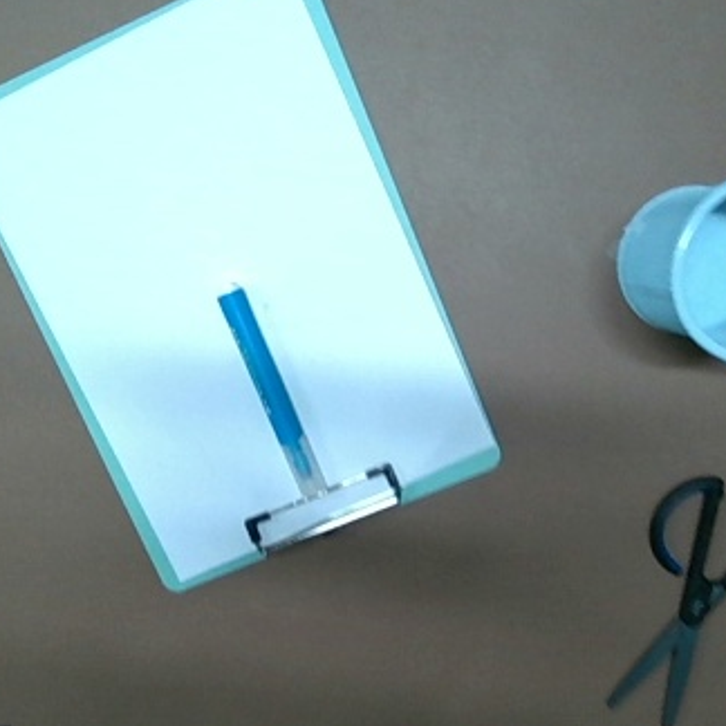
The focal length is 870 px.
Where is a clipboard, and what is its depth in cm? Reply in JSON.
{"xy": [191, 157], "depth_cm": 48.5}
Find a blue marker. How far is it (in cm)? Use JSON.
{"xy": [236, 312], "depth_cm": 49.0}
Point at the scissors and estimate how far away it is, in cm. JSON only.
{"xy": [704, 592], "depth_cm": 52.2}
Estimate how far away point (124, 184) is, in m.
0.490
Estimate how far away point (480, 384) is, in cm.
50.7
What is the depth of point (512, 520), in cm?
52.3
